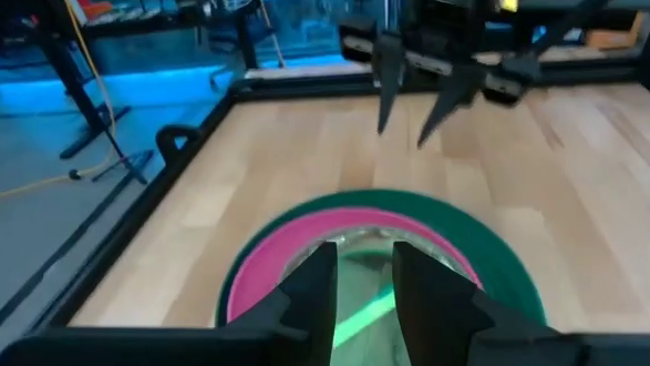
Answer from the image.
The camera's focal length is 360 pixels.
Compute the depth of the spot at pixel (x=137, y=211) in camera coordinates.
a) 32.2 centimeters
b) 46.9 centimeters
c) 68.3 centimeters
b
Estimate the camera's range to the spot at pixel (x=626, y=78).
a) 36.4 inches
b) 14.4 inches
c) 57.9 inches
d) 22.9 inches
d
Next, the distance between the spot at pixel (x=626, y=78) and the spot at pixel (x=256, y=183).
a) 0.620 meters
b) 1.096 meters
a
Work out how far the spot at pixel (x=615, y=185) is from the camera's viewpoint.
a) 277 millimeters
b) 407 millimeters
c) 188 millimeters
b
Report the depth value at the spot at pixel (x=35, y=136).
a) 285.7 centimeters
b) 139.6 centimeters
a
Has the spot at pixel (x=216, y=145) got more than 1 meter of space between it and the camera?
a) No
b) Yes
a
